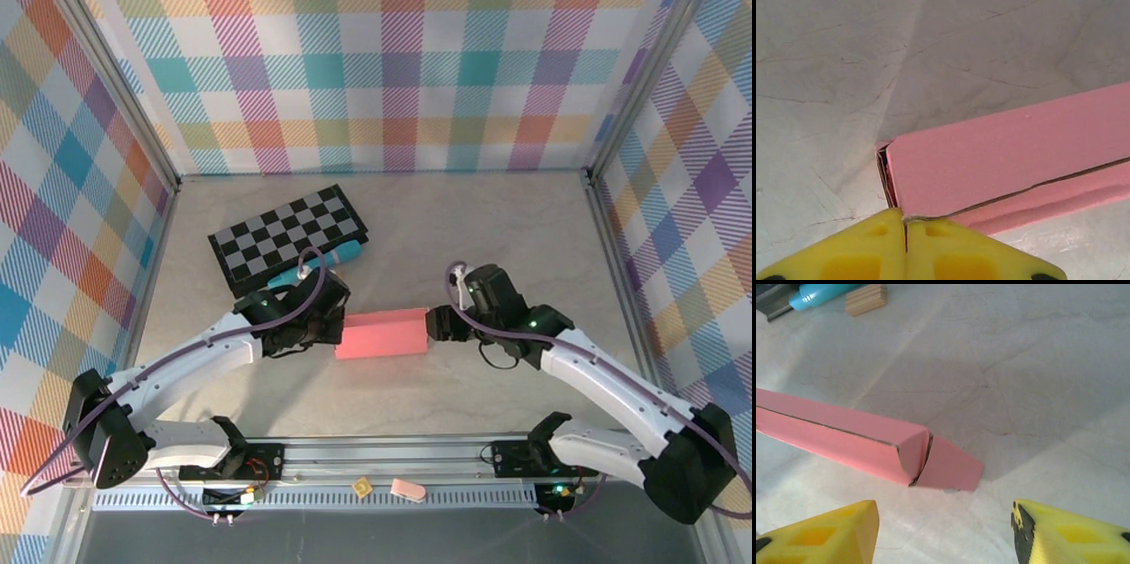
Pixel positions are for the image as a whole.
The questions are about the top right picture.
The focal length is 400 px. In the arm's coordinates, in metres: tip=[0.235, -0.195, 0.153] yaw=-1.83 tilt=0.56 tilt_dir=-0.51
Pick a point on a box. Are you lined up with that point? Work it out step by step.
Box: pixel (1060, 149)
Going straight down, the gripper lands at: (870, 165)
Gap right in the picture ≈ 0.038 m
Gap up in the picture ≈ 0.019 m
Picture right, in the arm's axes = (cos(yaw), sin(yaw)) = (cos(-1.83), sin(-1.83)) = (-0.256, -0.967)
Picture up, in the arm's axes = (-sin(yaw), cos(yaw)) = (0.967, -0.256)
Move = gap right × picture right + gap up × picture up = 0.038 × (-0.256, -0.967) + 0.019 × (0.967, -0.256) = (0.009, -0.042) m
Goal = tip + move = (0.235, -0.195) + (0.009, -0.042) = (0.244, -0.237) m
Length of the move = √(0.009² + (-0.042)²) = 0.043 m
Lined up (within 0.02 m)? 0.043 ≥ 0.02, so no
